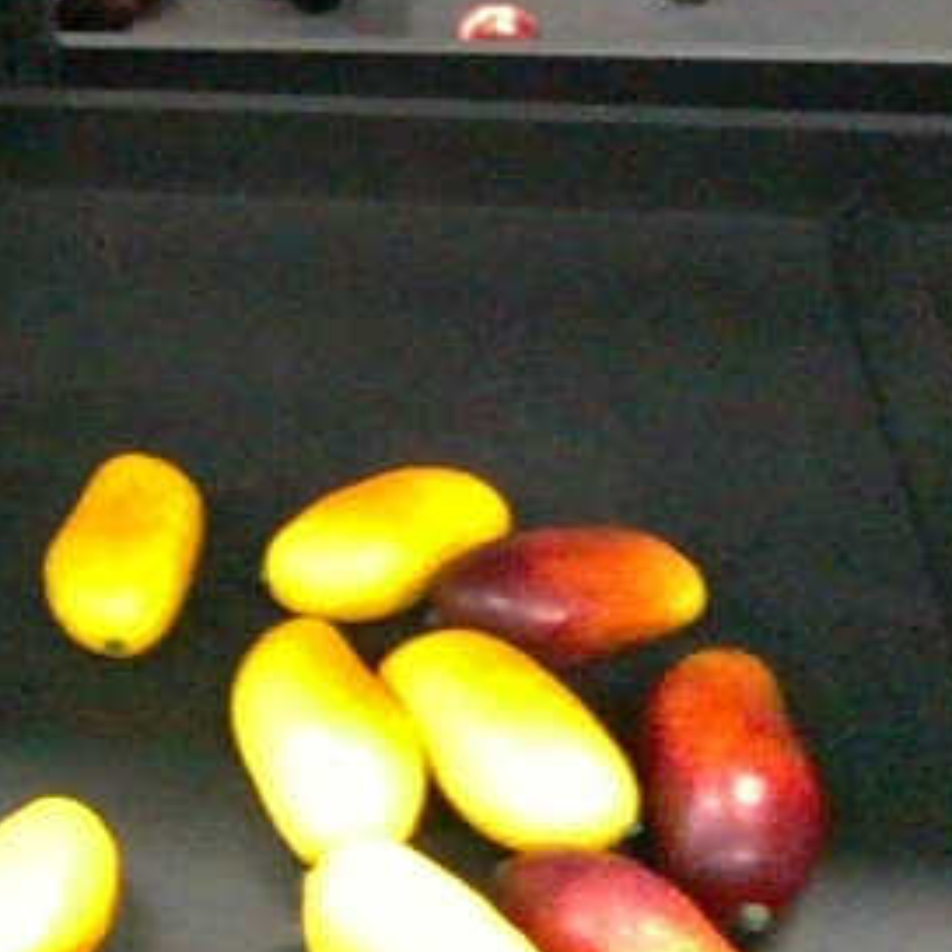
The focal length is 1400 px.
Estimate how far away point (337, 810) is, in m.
0.508
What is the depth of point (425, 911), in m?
0.450
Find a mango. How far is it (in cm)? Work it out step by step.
Position in the image: (390, 740)
Edges: (249, 780), (399, 705)
Apparent size = sqrt((399 - 249)^2 + (780 - 705)^2) = 168 px
Real size ≈ 6.5 cm
Distance = focal length * real size / apparent size = 1400 * 6.5 / 168 = 54.2 cm
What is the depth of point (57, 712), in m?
0.601
